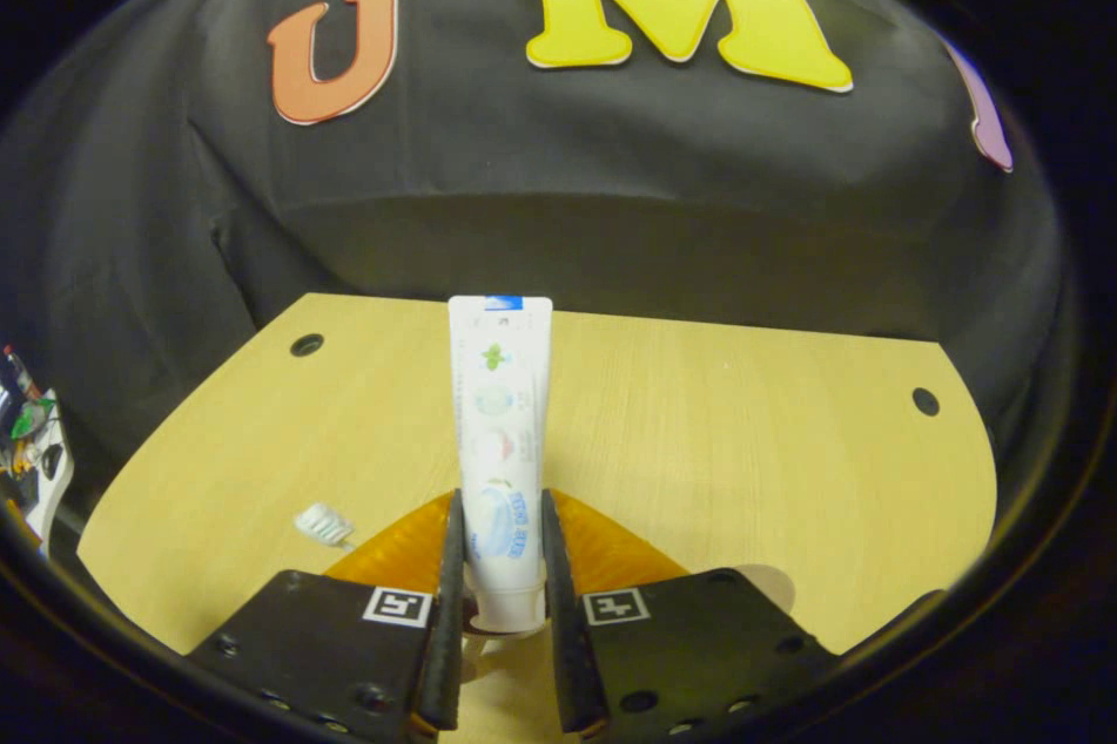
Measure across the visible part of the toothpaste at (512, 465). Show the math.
Real span ≈ 2.7 cm
Opposite edges: (459, 465), (542, 465)
Apparent span = 542 − 459 = 83 px
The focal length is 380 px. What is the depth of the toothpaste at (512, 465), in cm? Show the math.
Distance = focal length × real span ÷ apparent span = 380 × 2.7 ÷ 83 = 12.4 cm
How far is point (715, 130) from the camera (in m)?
0.292
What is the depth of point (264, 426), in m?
0.339
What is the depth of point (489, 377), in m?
0.117
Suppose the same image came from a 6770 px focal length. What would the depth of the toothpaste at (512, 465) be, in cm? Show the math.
Distance = focal length × real span ÷ apparent span = 6770 × 2.7 ÷ 83 = 220.2 cm
